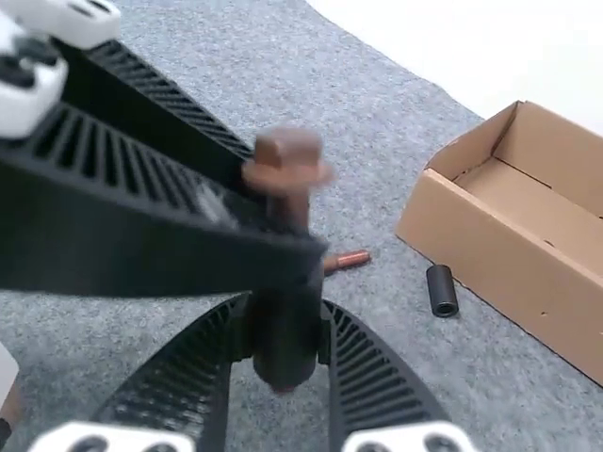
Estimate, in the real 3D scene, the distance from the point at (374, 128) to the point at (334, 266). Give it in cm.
20.3 centimeters
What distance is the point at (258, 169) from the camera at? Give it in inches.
3.8 inches
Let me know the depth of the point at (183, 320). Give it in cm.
26.2 centimeters
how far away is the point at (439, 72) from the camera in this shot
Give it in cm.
53.6 centimeters
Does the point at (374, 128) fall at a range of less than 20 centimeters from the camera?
No
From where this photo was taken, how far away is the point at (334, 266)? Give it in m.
0.303 meters
